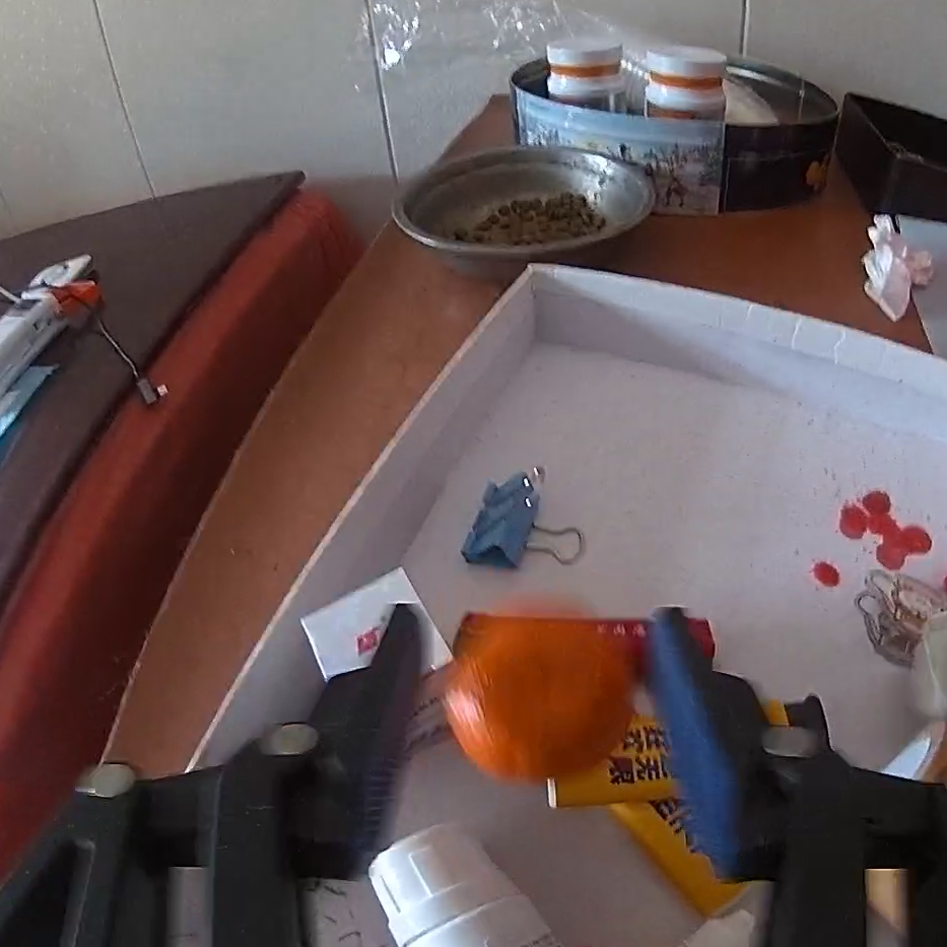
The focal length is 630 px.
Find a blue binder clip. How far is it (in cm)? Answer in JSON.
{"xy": [508, 514], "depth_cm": 22.0}
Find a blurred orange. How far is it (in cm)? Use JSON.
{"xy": [543, 696], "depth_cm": 9.6}
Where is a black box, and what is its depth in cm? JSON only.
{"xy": [929, 168], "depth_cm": 32.7}
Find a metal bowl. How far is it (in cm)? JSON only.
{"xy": [528, 214], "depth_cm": 38.1}
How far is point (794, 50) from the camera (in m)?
0.483
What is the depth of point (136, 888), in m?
0.049
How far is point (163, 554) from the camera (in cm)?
42.8
